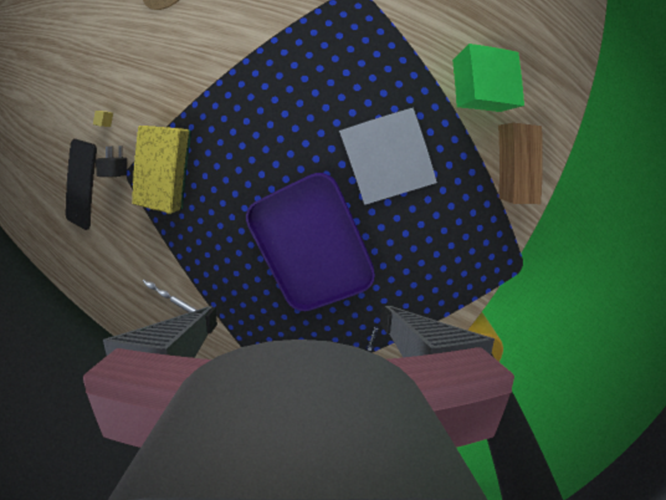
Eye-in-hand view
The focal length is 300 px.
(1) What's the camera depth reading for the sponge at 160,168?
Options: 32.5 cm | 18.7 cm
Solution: 32.5 cm
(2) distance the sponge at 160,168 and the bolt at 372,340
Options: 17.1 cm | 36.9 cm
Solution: 36.9 cm
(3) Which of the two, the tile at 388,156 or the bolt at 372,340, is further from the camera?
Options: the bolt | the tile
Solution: the bolt
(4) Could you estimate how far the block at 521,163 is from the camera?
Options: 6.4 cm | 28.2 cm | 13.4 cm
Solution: 28.2 cm
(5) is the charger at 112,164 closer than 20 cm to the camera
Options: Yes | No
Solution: No
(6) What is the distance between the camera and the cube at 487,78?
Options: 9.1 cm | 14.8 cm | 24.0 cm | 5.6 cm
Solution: 24.0 cm
